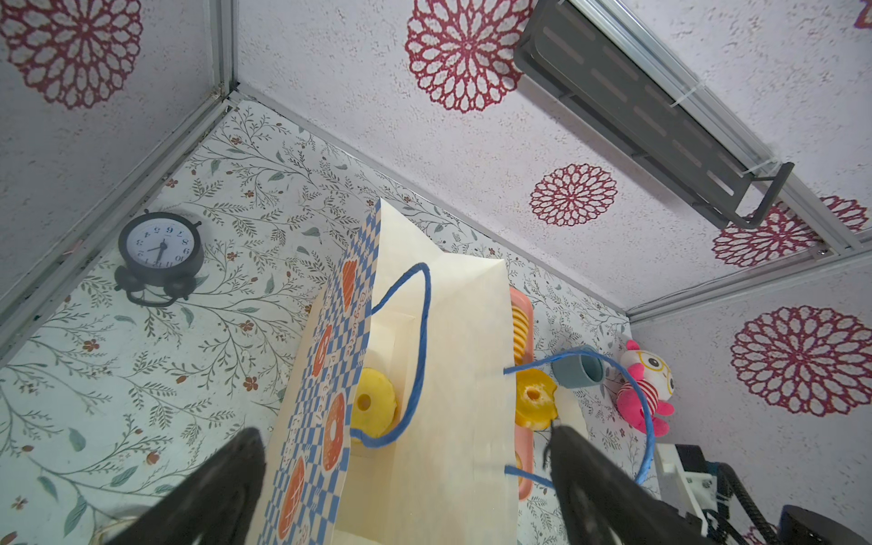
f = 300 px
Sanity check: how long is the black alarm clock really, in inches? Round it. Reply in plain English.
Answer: Roughly 5 in at its longest.
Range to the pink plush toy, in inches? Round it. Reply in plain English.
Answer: I'd say 28 in.
